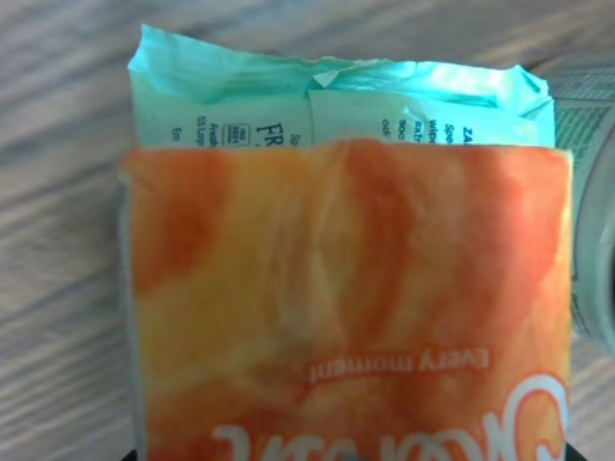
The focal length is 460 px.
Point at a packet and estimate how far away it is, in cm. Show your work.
Position in the image: (347, 269)
Edge pixels: (131, 322), (569, 322)
Span in pixels = 569 − 131 = 438 px
Physical span ≈ 5.4 cm
Distance = focal length × physical span ÷ span in pixels = 460 × 5.4 ÷ 438 = 5.7 cm
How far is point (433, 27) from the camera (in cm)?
11.3
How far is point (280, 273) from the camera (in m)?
0.054
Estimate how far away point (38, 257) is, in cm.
11.2
